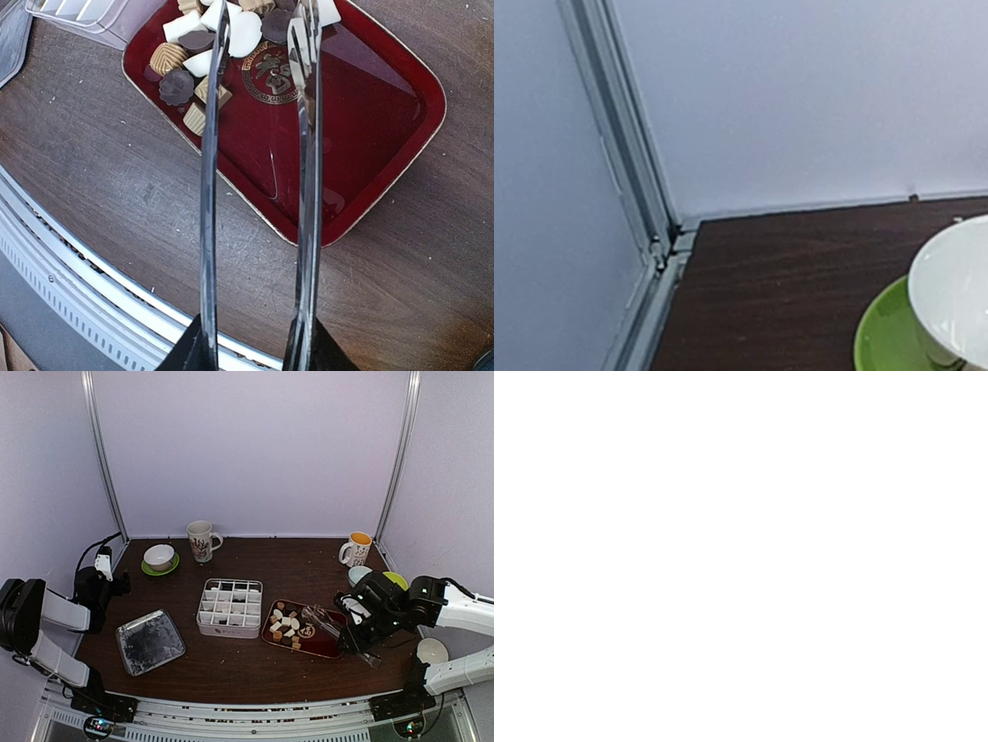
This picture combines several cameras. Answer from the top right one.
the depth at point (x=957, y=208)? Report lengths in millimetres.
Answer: 430 mm
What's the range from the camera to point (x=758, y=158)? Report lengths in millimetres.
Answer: 489 mm
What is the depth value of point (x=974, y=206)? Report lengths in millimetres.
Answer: 431 mm
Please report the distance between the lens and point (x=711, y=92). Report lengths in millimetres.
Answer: 469 mm
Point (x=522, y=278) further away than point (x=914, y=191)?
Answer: No
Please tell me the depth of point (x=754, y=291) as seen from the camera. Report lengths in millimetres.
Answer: 381 mm
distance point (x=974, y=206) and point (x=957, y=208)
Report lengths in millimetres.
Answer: 15 mm
